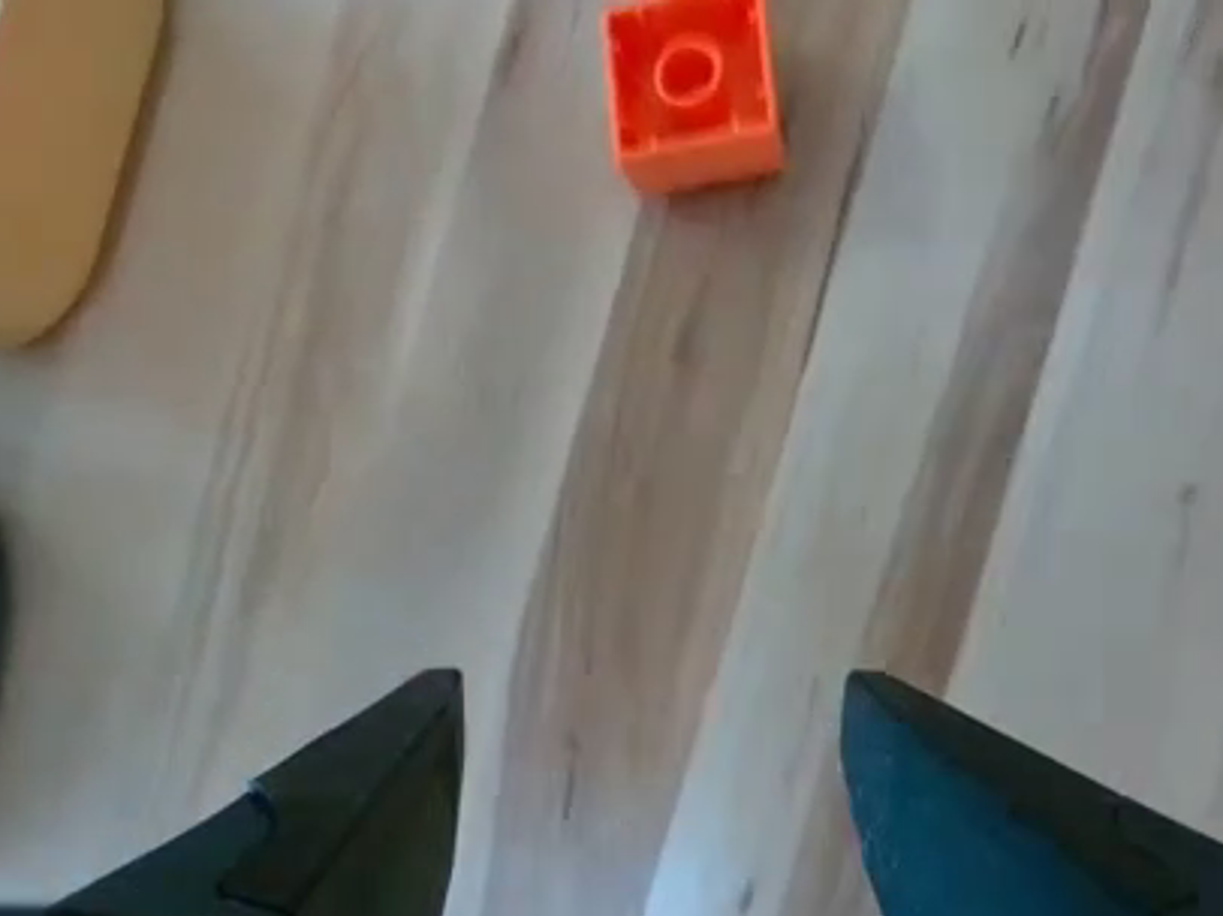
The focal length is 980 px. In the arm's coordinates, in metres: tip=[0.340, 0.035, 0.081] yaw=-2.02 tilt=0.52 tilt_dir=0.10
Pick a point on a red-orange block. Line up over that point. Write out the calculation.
Red-orange block: pixel (688, 58)
Going straight down, the gripper lands at: (763, 683)
Offset right in the image ≈ -0.010 m
Offset up in the image ≈ 0.124 m
Image right, in the arm's axes = (cos(yaw), sin(yaw)) = (cos(-2.02), sin(-2.02)) = (-0.434, -0.901)
Image up, in the arm's axes = (-sin(yaw), cos(yaw)) = (0.901, -0.434)
Move = offset right × image right + offset up × image up = -0.010 × (-0.434, -0.901) + 0.124 × (0.901, -0.434) = (0.116, -0.045) m
Goal = tip + move = (0.340, 0.035) + (0.116, -0.045) = (0.456, -0.010) m
Distance to move = √(0.116² + (-0.045)²) = 0.124 m
Lined up before the move (within 0.02 m)? 0.124 ≥ 0.02, so no
